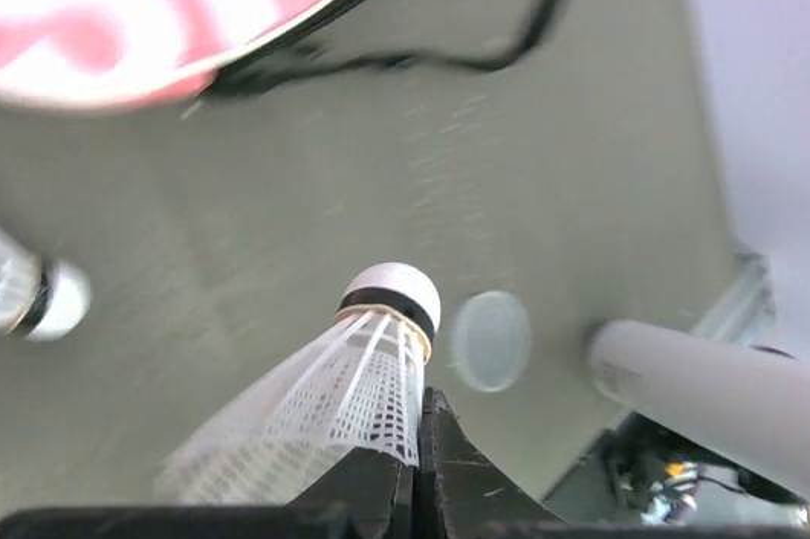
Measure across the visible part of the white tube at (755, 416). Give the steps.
Real size: about 6.9 cm
Opposite edges: (734, 460), (784, 359)
Apparent size = sqrt((784 - 734)^2 + (460 - 359)^2) = 113 px
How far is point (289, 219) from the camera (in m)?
0.30
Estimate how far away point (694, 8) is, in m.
0.61
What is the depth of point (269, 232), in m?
0.29
